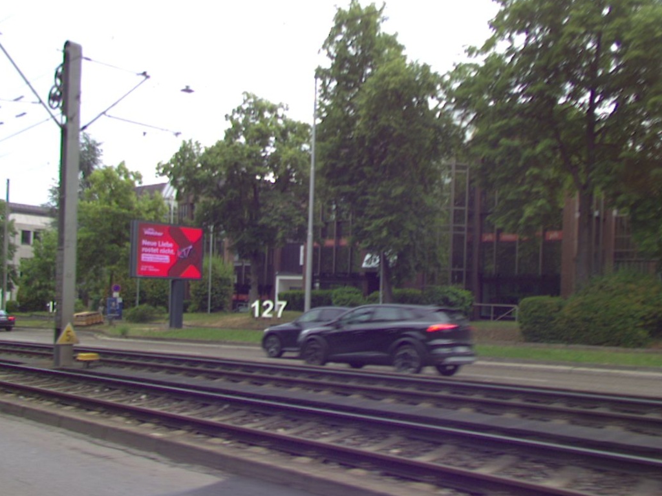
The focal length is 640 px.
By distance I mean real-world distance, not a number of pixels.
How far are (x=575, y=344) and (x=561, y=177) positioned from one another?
8.79 meters

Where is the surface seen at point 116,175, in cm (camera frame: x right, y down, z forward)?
(-1350, -440, 4053)

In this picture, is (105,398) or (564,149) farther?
(564,149)

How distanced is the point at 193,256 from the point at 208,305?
40.7ft

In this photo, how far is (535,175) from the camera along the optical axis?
21981 millimetres

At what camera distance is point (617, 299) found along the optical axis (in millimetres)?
21619

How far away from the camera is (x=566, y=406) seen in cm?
933

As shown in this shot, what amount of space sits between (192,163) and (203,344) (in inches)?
412

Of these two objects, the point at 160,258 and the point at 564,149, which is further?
the point at 160,258

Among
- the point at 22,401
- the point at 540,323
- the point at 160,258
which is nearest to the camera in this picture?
the point at 22,401

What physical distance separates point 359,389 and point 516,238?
19305 mm

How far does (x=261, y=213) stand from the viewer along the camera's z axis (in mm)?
36931

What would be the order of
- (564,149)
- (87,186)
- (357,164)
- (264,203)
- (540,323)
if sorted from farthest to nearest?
(87,186) → (264,203) → (357,164) → (564,149) → (540,323)

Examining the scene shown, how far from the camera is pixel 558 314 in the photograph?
2270cm

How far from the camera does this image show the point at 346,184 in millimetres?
28063

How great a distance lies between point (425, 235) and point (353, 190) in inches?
143

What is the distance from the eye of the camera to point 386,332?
45.8 ft

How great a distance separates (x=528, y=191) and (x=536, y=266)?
39.1 feet

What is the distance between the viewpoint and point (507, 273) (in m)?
33.9

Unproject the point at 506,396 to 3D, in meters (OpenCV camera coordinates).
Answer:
(2.78, 2.30, 10.16)

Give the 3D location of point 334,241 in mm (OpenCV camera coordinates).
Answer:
(213, -424, 41471)

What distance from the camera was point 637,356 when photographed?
18.2 m

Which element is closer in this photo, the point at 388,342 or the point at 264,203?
the point at 388,342
